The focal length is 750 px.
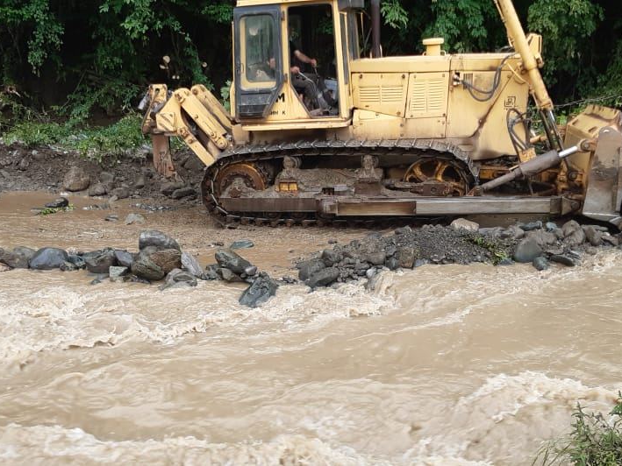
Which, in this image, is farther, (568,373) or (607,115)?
(607,115)

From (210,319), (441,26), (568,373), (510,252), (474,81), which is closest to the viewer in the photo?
(568,373)

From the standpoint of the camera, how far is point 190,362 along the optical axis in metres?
4.87

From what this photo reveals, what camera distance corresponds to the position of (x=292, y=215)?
8.57 meters

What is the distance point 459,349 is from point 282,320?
134 cm

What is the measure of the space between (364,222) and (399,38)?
17.0 feet

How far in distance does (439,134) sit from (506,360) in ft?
13.5

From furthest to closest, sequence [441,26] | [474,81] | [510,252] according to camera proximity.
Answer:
[441,26], [474,81], [510,252]

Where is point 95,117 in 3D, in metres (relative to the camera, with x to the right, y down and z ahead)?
(-4.06, -2.17, 13.76)

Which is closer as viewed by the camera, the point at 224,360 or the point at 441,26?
the point at 224,360

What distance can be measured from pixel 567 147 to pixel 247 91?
3.54 metres

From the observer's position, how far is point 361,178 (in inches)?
325

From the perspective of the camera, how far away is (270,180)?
865 cm

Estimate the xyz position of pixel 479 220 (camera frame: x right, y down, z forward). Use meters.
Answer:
(1.77, -0.13, 8.04)

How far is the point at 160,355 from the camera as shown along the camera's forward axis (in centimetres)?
499

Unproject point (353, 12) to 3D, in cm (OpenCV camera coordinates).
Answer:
(46, -242, 826)

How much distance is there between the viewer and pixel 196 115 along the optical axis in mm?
8931

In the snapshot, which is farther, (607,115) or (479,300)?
(607,115)

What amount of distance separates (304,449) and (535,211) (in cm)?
476

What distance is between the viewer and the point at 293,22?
8.13 metres

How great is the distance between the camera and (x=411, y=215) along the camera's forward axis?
8.12m

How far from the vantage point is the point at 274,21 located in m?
7.96

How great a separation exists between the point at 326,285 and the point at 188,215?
364 cm
